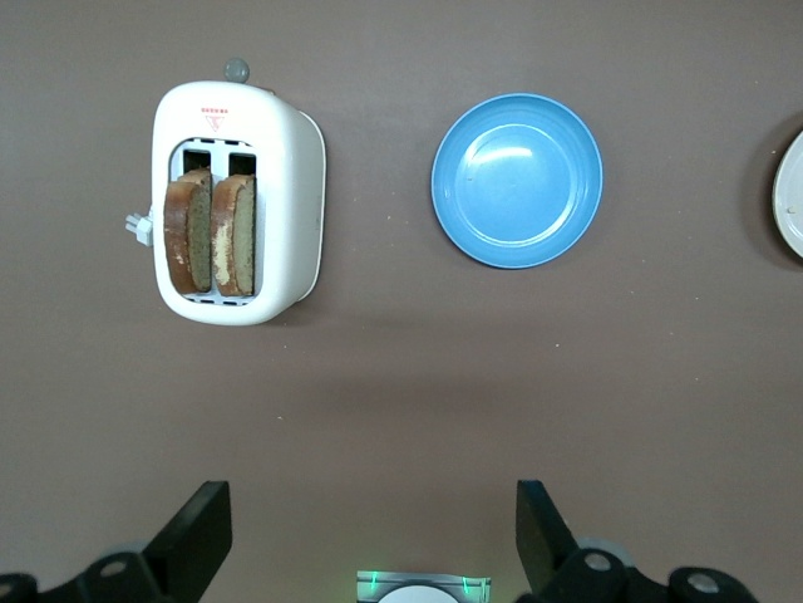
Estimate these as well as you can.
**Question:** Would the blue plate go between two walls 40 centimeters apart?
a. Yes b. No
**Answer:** a. Yes

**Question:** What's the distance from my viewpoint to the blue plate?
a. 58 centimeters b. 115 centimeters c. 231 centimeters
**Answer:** a. 58 centimeters

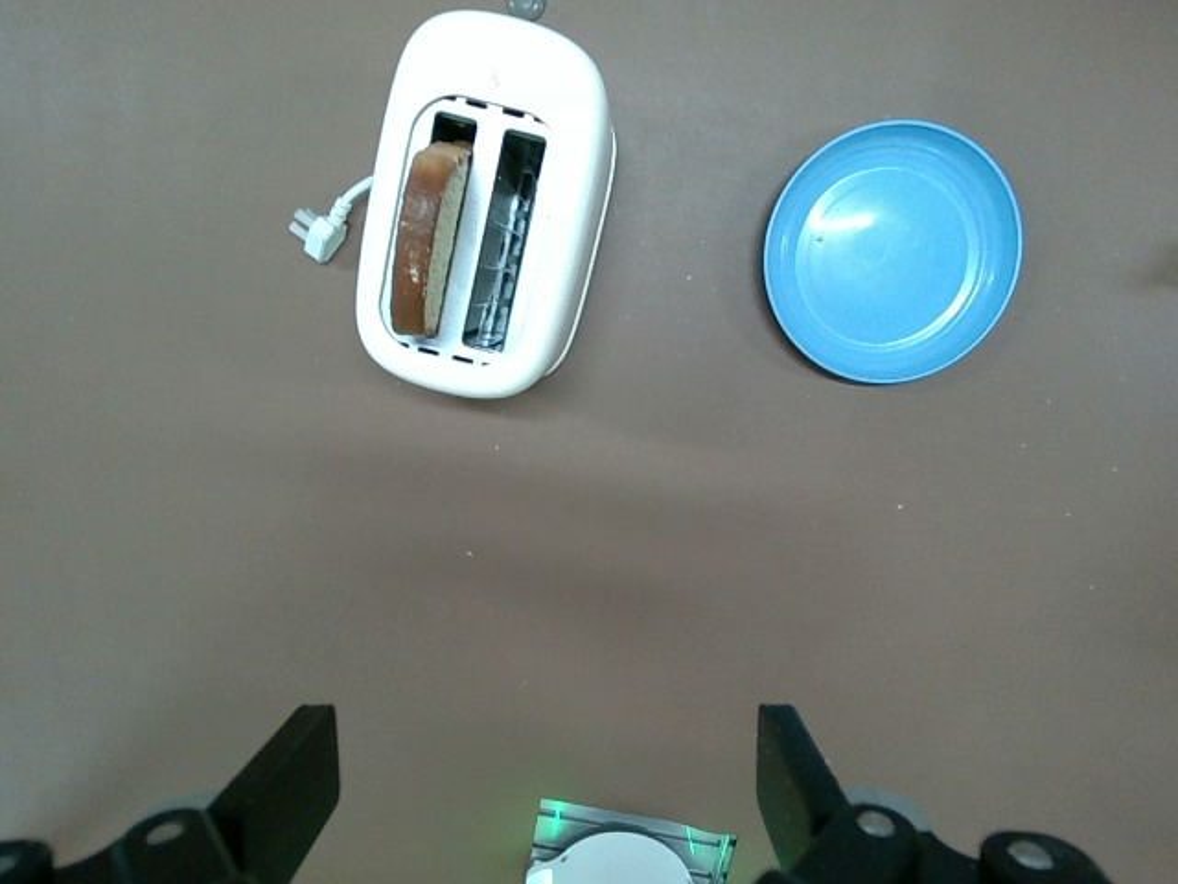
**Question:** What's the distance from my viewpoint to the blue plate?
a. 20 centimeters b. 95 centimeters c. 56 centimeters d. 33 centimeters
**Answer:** c. 56 centimeters

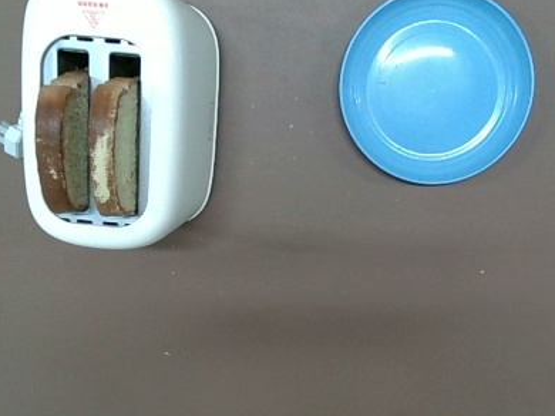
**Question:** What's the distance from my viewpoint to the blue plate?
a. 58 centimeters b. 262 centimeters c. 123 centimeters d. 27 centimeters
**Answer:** a. 58 centimeters

